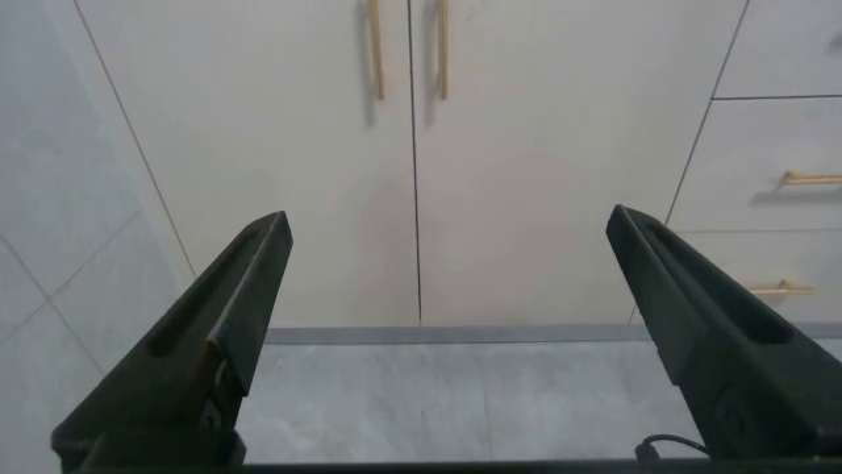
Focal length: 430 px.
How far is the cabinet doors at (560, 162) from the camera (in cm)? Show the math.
True span ≈ 39.8 cm
Edge pixels: (419, 162), (684, 162)
Span in pixels = 684 − 419 = 265 px
Distance = focal length × true span / span in pixels = 430 × 39.8 / 265 = 64.6 cm
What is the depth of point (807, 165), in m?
0.649
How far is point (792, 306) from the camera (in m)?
0.847
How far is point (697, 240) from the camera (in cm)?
73.2
